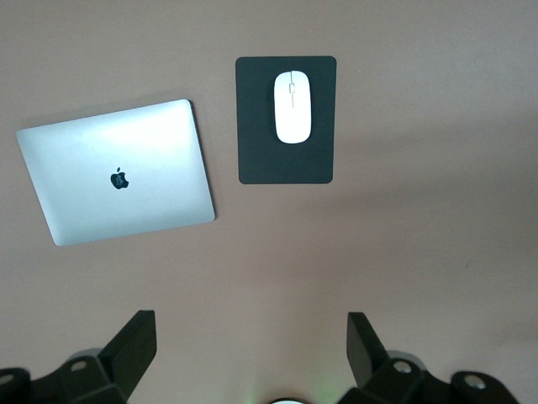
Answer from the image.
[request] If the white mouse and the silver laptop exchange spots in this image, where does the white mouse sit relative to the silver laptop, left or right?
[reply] left
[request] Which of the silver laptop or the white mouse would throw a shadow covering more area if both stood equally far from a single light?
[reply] the silver laptop
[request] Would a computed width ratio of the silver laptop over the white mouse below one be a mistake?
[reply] yes
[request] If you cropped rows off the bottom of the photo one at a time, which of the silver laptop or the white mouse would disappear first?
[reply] the silver laptop
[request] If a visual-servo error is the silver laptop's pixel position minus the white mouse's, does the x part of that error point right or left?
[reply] left
